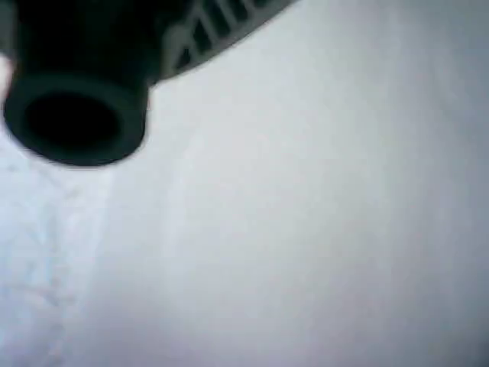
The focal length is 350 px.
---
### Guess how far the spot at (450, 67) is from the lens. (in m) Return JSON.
{"answer_m": 0.168}

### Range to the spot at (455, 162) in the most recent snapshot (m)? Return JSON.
{"answer_m": 0.189}

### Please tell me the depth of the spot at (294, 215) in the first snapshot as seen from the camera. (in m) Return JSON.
{"answer_m": 0.208}

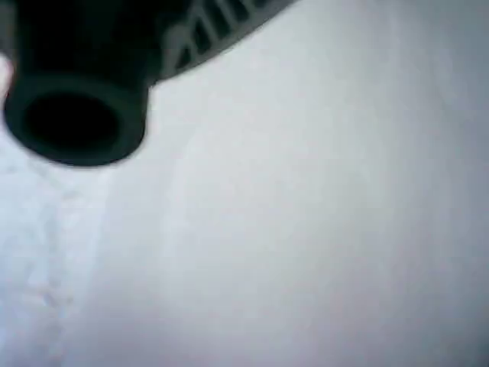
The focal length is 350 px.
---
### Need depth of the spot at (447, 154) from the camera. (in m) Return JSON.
{"answer_m": 0.187}

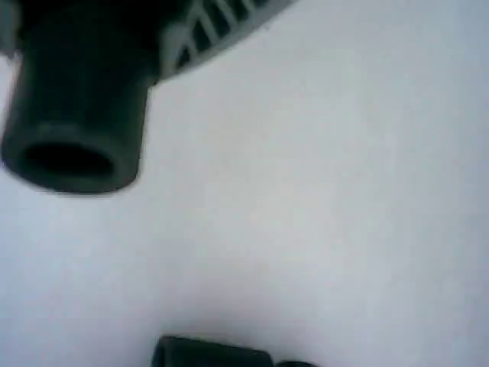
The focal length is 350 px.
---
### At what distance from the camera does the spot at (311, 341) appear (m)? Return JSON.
{"answer_m": 0.209}

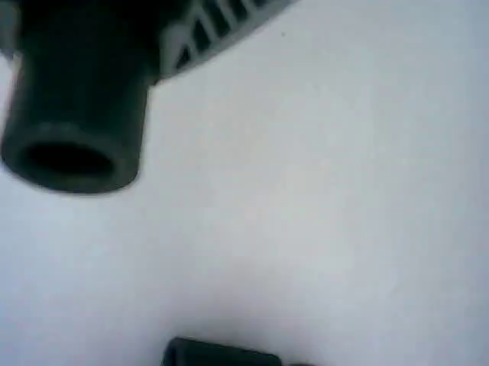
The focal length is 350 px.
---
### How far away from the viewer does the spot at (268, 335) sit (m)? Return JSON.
{"answer_m": 0.217}

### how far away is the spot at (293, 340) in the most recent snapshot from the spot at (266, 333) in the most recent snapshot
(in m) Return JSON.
{"answer_m": 0.016}

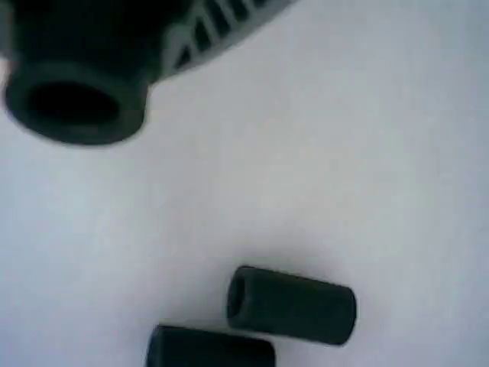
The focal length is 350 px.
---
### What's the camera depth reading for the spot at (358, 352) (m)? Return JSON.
{"answer_m": 0.184}

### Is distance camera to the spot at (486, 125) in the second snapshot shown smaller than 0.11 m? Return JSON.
{"answer": false}

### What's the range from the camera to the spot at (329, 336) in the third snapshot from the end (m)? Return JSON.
{"answer_m": 0.208}

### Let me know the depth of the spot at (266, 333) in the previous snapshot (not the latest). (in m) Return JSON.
{"answer_m": 0.217}

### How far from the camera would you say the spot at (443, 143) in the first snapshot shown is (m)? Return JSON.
{"answer_m": 0.185}

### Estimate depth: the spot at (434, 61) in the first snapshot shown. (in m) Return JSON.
{"answer_m": 0.168}

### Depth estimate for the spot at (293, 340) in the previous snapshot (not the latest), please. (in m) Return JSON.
{"answer_m": 0.213}

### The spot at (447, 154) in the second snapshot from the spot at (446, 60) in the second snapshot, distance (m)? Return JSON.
{"answer_m": 0.050}

